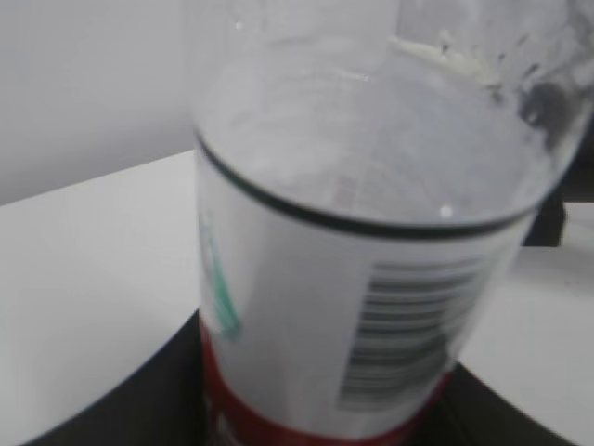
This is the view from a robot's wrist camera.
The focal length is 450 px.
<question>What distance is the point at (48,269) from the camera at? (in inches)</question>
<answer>10 inches.</answer>
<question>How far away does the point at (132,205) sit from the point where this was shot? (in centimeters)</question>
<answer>34 centimeters.</answer>
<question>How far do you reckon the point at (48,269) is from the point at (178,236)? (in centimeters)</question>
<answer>8 centimeters.</answer>
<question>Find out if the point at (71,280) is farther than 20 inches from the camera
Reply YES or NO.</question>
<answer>NO.</answer>
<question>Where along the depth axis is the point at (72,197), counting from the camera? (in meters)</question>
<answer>0.33 meters.</answer>
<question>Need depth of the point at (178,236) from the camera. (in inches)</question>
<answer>12 inches.</answer>
